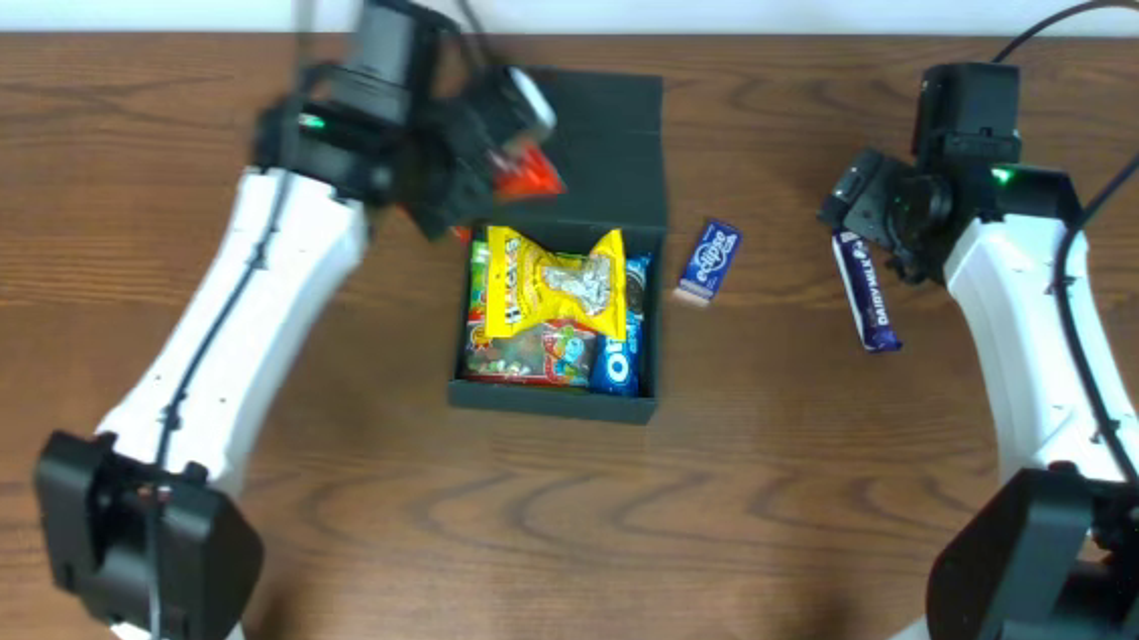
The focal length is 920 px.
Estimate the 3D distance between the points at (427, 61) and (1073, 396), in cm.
41.0
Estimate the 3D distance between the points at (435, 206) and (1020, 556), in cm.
44.5
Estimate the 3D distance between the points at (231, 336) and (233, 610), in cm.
15.4
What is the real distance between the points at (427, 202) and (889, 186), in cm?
36.9
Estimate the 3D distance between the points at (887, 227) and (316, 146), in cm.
45.7
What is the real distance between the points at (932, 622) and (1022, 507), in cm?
10.9
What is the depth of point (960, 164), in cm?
56.5
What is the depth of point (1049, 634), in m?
0.45
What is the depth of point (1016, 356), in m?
0.49
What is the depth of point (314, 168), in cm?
51.2
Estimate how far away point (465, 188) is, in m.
0.68
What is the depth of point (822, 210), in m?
0.78
